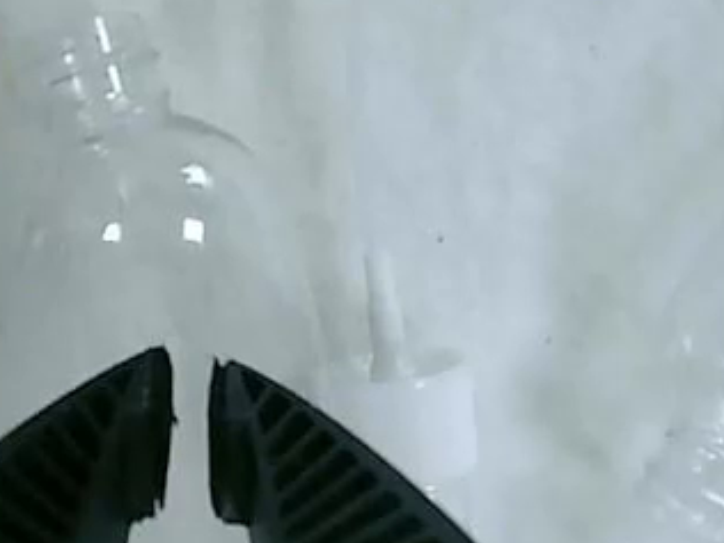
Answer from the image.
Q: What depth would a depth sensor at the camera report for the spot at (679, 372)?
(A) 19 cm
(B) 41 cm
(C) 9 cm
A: A
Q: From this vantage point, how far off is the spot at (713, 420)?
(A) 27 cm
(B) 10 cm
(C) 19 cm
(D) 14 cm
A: C
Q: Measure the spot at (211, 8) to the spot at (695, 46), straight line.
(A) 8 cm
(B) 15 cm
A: A
